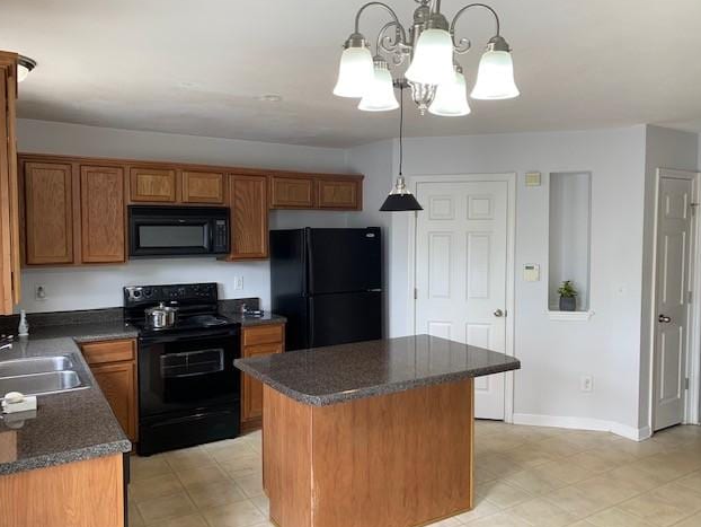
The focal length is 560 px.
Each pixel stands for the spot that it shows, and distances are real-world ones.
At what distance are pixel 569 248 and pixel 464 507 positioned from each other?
2377mm

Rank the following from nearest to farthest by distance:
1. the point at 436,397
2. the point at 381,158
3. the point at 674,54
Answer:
the point at 674,54
the point at 436,397
the point at 381,158

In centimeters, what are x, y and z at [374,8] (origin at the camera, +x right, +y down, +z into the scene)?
(8, -88, 193)

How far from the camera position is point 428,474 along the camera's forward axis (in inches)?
113

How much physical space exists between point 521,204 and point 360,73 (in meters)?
3.06

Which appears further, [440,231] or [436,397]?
[440,231]

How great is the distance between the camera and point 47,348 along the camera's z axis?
127 inches

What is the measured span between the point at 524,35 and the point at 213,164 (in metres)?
3.00

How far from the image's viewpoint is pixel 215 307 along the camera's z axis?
15.1 ft

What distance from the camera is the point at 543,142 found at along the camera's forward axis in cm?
431

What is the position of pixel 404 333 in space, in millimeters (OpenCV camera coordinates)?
(447, 583, 4652)

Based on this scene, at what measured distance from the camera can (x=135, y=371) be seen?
12.3ft

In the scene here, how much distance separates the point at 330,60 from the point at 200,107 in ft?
4.20

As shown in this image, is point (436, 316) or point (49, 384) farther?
point (436, 316)

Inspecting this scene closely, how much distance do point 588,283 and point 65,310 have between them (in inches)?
156

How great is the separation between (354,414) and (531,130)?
2.72m

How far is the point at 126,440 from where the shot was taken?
6.06ft

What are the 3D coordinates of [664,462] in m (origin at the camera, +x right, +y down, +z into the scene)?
(2.10, 1.32, 3.72)

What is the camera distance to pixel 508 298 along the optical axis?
441 cm

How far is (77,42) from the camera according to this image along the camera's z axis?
2275 mm

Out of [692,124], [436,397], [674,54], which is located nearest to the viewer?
[674,54]

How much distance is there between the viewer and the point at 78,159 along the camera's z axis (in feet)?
12.4

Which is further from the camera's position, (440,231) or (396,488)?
(440,231)
